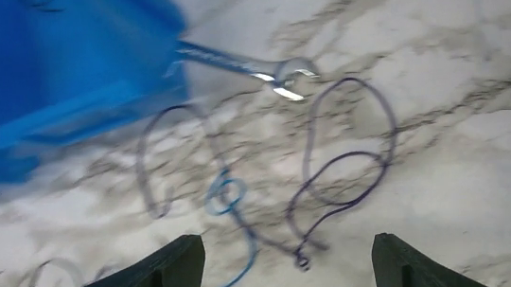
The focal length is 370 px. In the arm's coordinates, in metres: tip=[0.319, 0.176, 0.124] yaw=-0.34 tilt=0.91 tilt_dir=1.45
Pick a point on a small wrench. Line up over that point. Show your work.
Small wrench: at (279, 74)
Spot straight below the gripper: (336, 225)
Offset right in the image: about -0.037 m
Offset up in the image: about 0.105 m
Image right, in the arm's axes = (cos(yaw), sin(yaw)) = (cos(-0.34), sin(-0.34)) = (0.943, -0.333)
Image up, in the arm's axes = (-sin(yaw), cos(yaw)) = (0.333, 0.943)
Move = offset right * image right + offset up * image up = -0.037 * (0.943, -0.333) + 0.105 * (0.333, 0.943) = (0.000, 0.111) m
Goal = tip + move = (0.319, 0.176) + (0.000, 0.111) = (0.319, 0.287) m
Length of the move = sqrt(0.000^2 + 0.111^2) = 0.111 m
Lined up to begin with (within 0.02 m)? 0.111 >= 0.02, so no
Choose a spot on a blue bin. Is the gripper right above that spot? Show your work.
Blue bin: at (88, 62)
Spot straight below the gripper: (336, 225)
Offset right in the image: about -0.191 m
Offset up in the image: about 0.127 m
Image right, in the arm's axes = (cos(yaw), sin(yaw)) = (cos(-0.34), sin(-0.34)) = (0.943, -0.333)
Image up, in the arm's axes = (-sin(yaw), cos(yaw)) = (0.333, 0.943)
Move = offset right * image right + offset up * image up = -0.191 * (0.943, -0.333) + 0.127 * (0.333, 0.943) = (-0.138, 0.183) m
Goal = tip + move = (0.319, 0.176) + (-0.138, 0.183) = (0.181, 0.359) m
Length of the move = sqrt((-0.138)^2 + 0.183^2) = 0.229 m
Lined up (within 0.02 m)? 0.229 >= 0.02, so no
